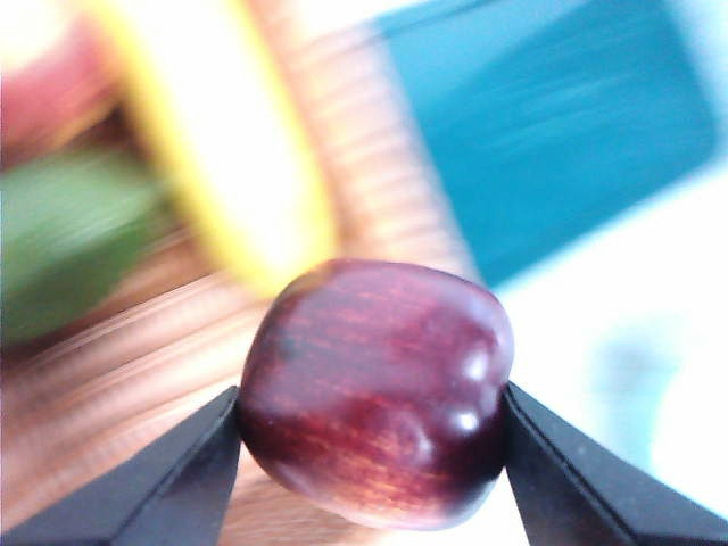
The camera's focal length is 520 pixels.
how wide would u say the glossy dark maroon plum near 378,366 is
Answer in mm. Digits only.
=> 54
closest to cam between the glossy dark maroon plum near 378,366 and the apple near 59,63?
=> glossy dark maroon plum
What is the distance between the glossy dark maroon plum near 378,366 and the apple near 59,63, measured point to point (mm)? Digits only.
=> 143
